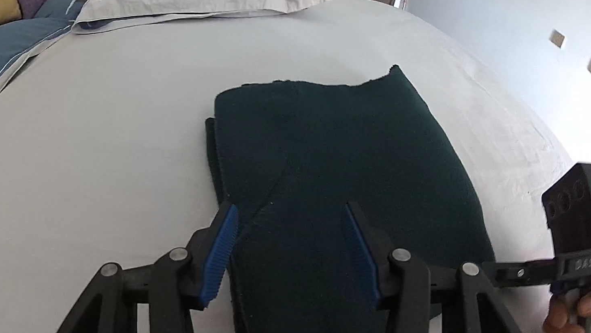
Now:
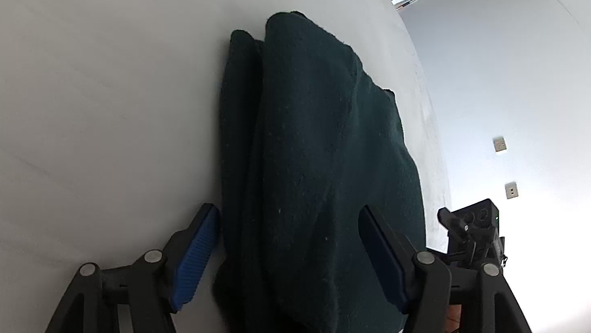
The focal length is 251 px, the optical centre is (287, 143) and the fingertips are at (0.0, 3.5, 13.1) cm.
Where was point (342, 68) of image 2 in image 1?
[278, 98]
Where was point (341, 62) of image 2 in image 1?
[278, 95]
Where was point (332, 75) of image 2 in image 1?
[268, 108]
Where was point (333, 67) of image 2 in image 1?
[266, 103]
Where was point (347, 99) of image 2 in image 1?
[290, 115]
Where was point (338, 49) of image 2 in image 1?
[272, 89]
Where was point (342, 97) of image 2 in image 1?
[283, 116]
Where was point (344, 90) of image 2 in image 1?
[284, 110]
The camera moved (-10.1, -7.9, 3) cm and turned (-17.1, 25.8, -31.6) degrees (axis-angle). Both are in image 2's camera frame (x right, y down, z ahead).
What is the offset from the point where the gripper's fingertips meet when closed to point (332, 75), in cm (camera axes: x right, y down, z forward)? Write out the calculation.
Match in image 1: (268, 108)
Lens distortion: small
With the camera's turn undone = (268, 108) rotated by (17.1, -25.8, 31.6) degrees = (191, -24)
Disparity in x = 191 − 332 = -141 px
Pixels from centre = 191 − 287 = -96 px
Depth = (focal length × move right − pixels from centre × move ahead) / disparity = (251 × (-10.1) − (-96) × 3) / (-141) = (-2535.1 − (-288)) / (-141) = -2247.1 / (-141) = 15.9 cm
Right of the camera ≈ 3.0 cm
Down from the camera ≈ -4.5 cm
Offset = (right, down, depth) − fingertips = (3.0, -4.5, 15.9) − (0.0, 3.5, 13.1) = (3.0, -8.0, 2.8) cm
Would closing now pinch that exact spot? no
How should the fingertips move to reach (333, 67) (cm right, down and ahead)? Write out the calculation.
Match in image 1: (266, 103)
Lens distortion: small
With the camera's turn undone = (266, 103) rotated by (17.1, -25.8, 31.6) degrees = (192, -32)
Disparity in x = 192 − 333 = -141 px
Pixels from centre = 192 − 287 = -95 px
Depth = (focal length × move right − pixels from centre × move ahead) / disparity = (251 × (-10.1) − (-95) × 3) / (-141) = (-2535.1 − (-285)) / (-141) = -2250.1 / (-141) = 16.0 cm
Right of the camera ≈ 3.0 cm
Down from the camera ≈ -5.0 cm
Offset = (right, down, depth) − fingertips = (3.0, -5.0, 16.0) − (0.0, 3.5, 13.1) = (3.0, -8.5, 2.9) cm
Would closing now pinch that exact spot? no
